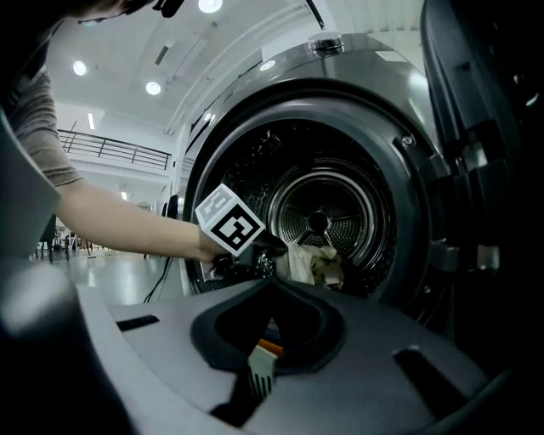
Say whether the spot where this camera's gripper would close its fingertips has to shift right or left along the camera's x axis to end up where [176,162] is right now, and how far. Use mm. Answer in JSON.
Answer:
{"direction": "left", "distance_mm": 2938}

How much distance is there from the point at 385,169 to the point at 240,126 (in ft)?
0.797

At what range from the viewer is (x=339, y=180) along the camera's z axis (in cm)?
52.7

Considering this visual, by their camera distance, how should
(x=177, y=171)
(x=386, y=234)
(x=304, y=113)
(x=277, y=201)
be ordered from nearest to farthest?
(x=304, y=113)
(x=386, y=234)
(x=277, y=201)
(x=177, y=171)

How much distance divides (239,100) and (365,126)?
0.222 m

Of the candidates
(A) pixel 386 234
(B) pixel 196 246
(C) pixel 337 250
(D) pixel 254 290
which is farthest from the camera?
(C) pixel 337 250

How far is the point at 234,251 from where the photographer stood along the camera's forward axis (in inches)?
6.92

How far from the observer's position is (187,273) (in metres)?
0.288

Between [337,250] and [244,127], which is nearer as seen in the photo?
[244,127]

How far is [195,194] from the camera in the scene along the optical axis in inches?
11.62

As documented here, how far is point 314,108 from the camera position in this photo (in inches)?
5.35

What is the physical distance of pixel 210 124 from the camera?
0.250 m

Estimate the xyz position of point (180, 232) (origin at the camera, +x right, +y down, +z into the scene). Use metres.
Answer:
(-0.143, 0.028, 0.176)

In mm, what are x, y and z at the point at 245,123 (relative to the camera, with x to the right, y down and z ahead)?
(-49, -172, 209)

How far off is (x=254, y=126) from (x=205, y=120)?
20.9 cm

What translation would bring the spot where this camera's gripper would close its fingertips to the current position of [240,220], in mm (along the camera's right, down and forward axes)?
(-34, -45, 64)

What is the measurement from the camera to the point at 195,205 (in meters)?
0.297

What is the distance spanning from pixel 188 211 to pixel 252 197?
34.9 cm

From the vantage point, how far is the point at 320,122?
0.137 m

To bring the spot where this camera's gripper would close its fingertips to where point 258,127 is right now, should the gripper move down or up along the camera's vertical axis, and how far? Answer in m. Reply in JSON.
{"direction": "up", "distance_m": 0.205}

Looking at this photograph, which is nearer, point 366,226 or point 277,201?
point 366,226

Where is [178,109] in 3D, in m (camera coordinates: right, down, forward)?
(-3.117, -3.533, 2.965)

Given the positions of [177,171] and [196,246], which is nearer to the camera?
[196,246]

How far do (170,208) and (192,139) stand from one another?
115.01 inches

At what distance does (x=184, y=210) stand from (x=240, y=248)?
0.757ft

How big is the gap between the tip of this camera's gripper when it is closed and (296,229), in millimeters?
548

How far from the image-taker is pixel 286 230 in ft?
2.190
